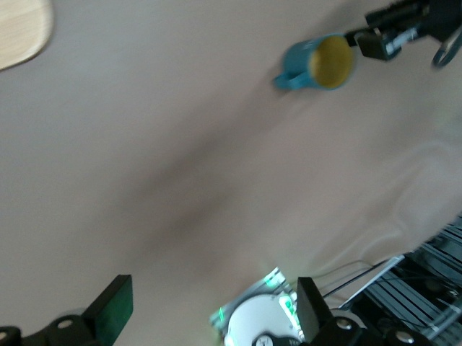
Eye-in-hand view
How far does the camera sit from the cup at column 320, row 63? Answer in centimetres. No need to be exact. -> 47 cm
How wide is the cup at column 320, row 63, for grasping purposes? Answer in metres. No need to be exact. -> 0.07 m
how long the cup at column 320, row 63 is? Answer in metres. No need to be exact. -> 0.11 m
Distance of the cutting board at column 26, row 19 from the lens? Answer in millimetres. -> 363 mm
